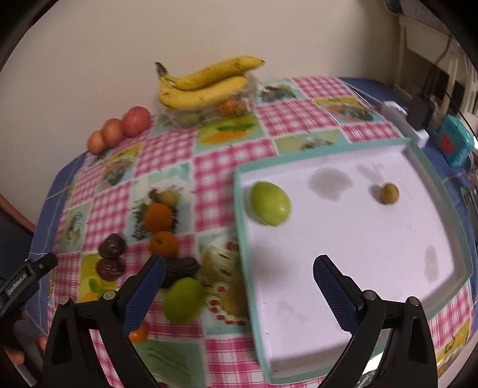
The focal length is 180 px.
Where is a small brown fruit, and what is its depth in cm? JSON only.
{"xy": [390, 193], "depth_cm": 16.2}
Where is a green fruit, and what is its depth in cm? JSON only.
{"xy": [270, 202], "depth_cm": 17.6}
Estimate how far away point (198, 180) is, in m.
0.258
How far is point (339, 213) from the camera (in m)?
0.187
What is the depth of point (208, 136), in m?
0.301
